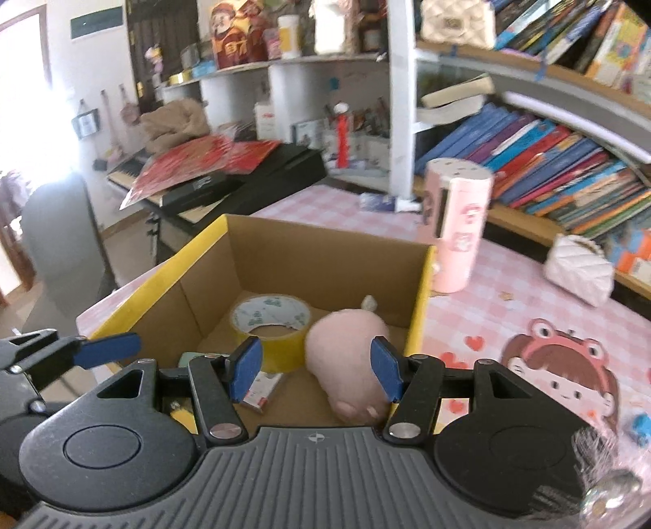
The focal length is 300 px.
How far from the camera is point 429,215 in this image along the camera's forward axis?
34.1 centimetres

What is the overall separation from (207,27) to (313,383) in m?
1.546

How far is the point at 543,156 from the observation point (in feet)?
1.303

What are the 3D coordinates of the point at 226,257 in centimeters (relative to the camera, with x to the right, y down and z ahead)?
(-10.8, -1.7, 36.0)

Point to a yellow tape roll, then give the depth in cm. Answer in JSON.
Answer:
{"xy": [271, 322], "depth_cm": 32.5}

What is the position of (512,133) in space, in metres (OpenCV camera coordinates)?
(0.356, -0.248, 0.422)

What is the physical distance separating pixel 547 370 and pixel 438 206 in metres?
0.237

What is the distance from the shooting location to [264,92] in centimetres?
103.5

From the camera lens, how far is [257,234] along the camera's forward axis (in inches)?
13.35

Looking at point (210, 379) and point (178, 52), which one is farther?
point (178, 52)

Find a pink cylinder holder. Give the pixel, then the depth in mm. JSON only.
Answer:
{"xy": [456, 224], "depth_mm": 317}

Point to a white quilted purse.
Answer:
(578, 273)

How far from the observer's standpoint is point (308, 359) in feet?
0.879

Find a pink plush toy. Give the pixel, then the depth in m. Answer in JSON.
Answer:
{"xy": [346, 358], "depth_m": 0.234}

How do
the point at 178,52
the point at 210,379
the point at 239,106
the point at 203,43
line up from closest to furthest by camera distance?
1. the point at 210,379
2. the point at 203,43
3. the point at 239,106
4. the point at 178,52

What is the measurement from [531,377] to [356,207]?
0.435m

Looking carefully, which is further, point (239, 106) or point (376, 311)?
point (239, 106)

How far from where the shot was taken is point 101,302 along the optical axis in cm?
40.7

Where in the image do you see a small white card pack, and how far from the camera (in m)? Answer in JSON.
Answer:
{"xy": [261, 393], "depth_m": 0.267}

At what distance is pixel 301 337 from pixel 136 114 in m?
2.539

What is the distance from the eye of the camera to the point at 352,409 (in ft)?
0.715

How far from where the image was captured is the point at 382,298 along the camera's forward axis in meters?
0.316
